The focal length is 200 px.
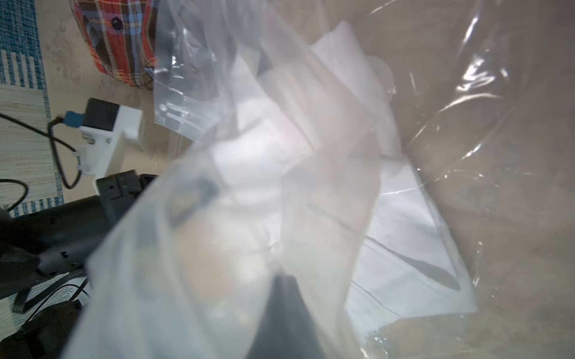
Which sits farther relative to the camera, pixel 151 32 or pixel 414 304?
pixel 151 32

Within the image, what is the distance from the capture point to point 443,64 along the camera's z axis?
0.167 m

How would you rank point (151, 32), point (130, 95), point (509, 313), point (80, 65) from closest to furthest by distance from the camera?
1. point (509, 313)
2. point (151, 32)
3. point (130, 95)
4. point (80, 65)

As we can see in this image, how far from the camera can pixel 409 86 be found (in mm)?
178

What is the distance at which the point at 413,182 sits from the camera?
183 mm

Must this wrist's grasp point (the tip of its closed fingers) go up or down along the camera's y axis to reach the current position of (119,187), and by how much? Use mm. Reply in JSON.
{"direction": "up", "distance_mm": 42}

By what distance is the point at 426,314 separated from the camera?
18.9cm

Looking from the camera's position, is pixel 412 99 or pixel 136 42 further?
pixel 136 42

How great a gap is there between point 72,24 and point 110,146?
1.200 feet

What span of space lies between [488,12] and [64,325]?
643mm

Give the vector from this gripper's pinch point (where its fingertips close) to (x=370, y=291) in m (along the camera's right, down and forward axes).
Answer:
(0.085, 0.055, 0.105)

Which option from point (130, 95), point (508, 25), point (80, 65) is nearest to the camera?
point (508, 25)

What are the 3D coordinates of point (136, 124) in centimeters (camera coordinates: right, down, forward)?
(-16.6, -5.6, 22.6)

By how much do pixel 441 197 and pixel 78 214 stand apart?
1.072ft

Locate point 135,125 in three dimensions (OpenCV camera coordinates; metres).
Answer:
(-0.167, -0.055, 0.225)

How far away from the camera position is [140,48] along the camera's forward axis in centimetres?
26.0

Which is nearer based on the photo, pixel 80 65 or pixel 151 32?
pixel 151 32

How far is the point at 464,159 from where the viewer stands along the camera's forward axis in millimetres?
170

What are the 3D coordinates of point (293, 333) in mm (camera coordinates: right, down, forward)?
(3, 47, 64)

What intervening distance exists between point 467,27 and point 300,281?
259 millimetres

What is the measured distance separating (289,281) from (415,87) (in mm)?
185

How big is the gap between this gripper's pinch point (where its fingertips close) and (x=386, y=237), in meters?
0.134

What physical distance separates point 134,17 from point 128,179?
19.2cm

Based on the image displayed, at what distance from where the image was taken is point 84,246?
0.598 feet

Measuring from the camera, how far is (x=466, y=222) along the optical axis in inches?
6.86

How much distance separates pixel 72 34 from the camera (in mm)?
391

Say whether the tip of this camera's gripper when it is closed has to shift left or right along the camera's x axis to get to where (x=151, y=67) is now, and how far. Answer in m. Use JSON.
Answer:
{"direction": "left", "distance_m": 0.182}
